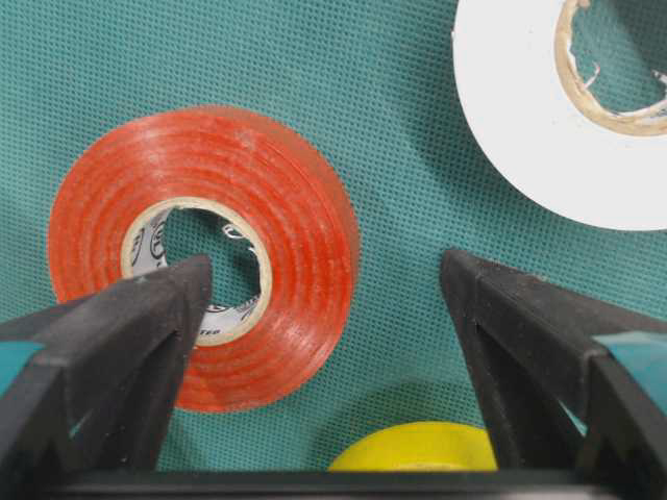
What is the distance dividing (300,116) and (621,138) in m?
0.071

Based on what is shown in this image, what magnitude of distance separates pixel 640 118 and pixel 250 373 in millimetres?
103

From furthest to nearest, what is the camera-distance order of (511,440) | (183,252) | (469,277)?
1. (183,252)
2. (469,277)
3. (511,440)

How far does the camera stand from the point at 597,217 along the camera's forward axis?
13.7cm

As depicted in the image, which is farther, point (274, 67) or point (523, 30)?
point (274, 67)

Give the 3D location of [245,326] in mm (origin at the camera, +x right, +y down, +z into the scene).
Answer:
(-19, 19, 158)

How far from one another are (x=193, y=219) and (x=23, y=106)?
0.052 m

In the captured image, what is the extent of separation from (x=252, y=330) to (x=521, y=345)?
0.065 meters

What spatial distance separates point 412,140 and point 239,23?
4.9 centimetres

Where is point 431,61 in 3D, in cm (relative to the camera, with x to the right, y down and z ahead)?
(2.5, -4.2, 15.0)

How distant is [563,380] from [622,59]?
78 mm

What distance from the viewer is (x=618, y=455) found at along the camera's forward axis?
0.284ft

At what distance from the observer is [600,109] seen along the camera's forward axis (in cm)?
13.2

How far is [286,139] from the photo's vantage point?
149mm

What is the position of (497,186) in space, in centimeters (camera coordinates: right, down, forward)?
(4.1, -1.4, 15.6)

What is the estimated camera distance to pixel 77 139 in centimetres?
16.9

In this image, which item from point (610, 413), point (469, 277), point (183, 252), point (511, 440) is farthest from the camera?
point (183, 252)

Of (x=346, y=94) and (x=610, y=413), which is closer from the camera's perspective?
(x=610, y=413)

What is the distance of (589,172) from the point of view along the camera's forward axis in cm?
13.5

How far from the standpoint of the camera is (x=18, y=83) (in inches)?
6.59

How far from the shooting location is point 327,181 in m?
0.151

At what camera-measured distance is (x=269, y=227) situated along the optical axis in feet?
0.489

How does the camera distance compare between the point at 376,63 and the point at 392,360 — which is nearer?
the point at 376,63
